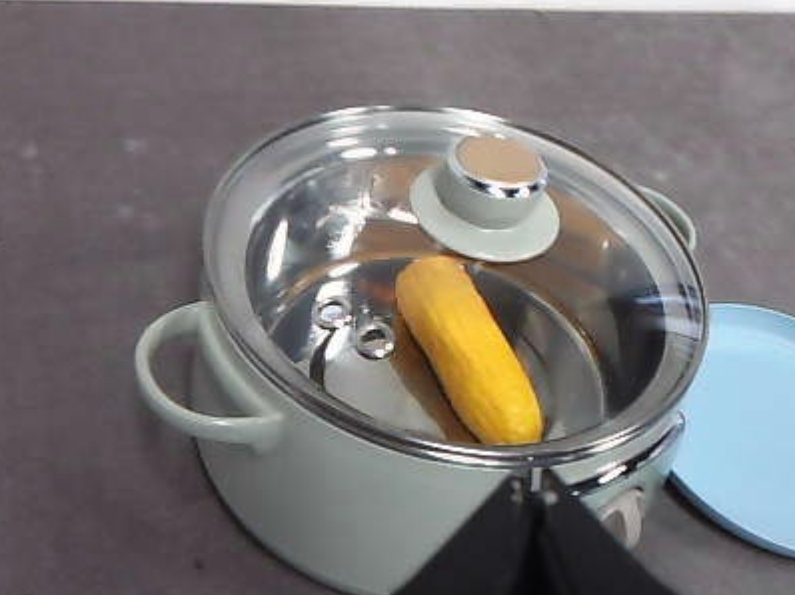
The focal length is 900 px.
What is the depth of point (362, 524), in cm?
37.3
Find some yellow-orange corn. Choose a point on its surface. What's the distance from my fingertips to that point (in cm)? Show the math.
Where the fingertips would meet: pixel (531, 497), depth ~ 13.3 cm
Yellow-orange corn: pixel (466, 350), depth ~ 45.4 cm
Forward = object depth - fingertip depth = 45.4 - 13.3 = 32.1 cm
Right of the fingertips ~ -3.3 cm
Down from the fingertips ~ -0.9 cm
Total distance = sqrt(forward**2 + right**2 + down**2) = sqrt(32.1**2 + (-3.3)**2 + (-0.9)**2) = 32.3 cm
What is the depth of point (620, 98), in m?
0.856
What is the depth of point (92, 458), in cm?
46.3
